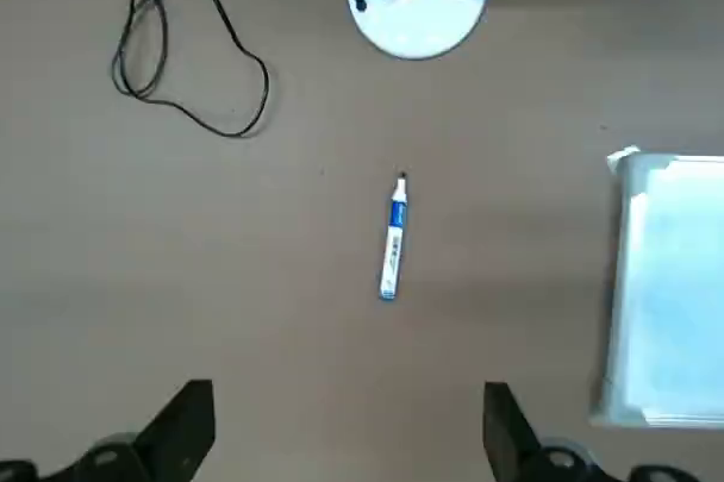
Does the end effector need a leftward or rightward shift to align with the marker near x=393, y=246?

Easy: right.

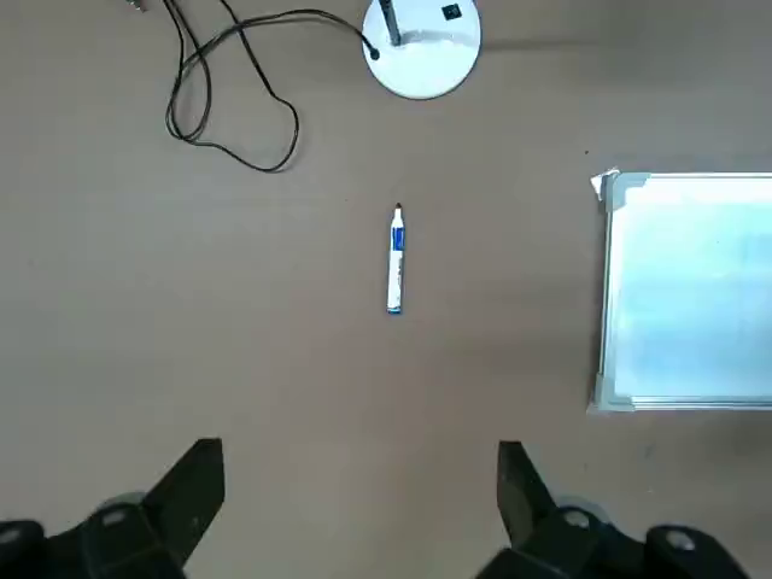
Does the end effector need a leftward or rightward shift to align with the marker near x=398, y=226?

Easy: right.

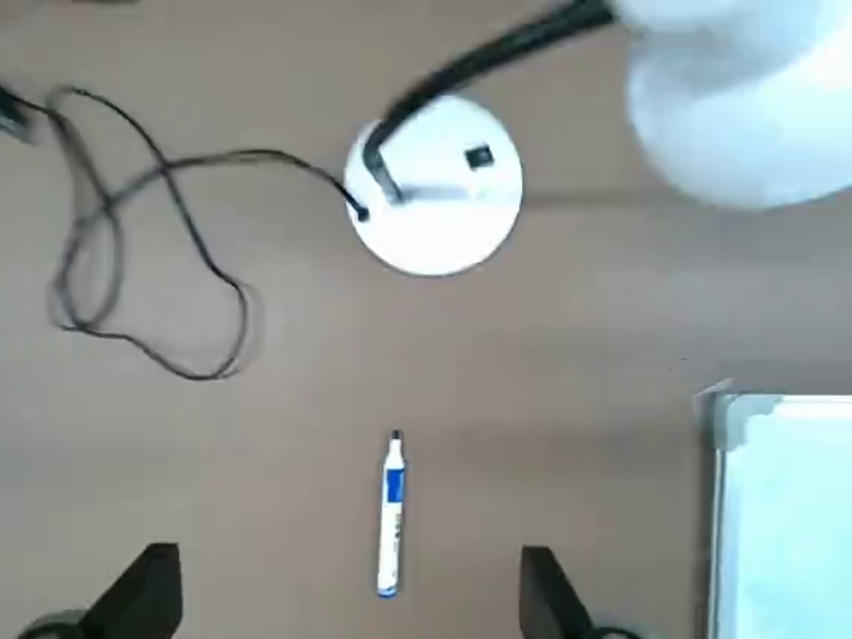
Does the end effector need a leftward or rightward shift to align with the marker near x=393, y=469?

Easy: right.

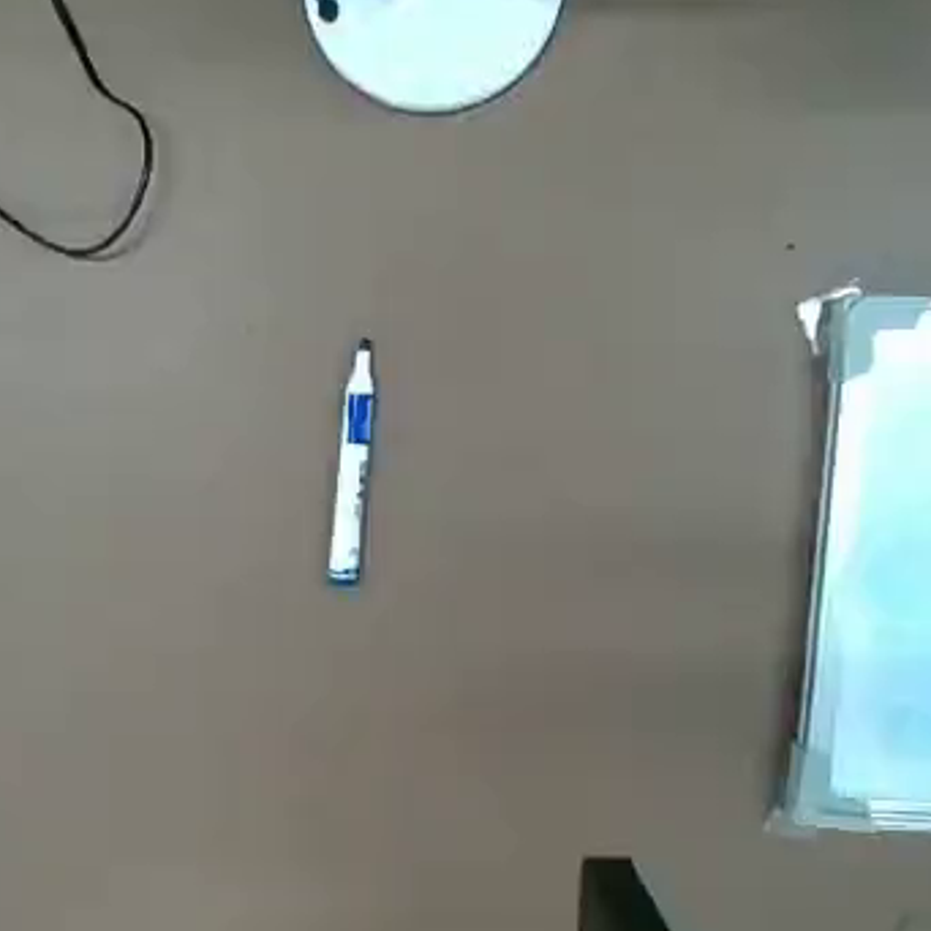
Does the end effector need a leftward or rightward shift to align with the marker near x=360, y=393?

Easy: right.

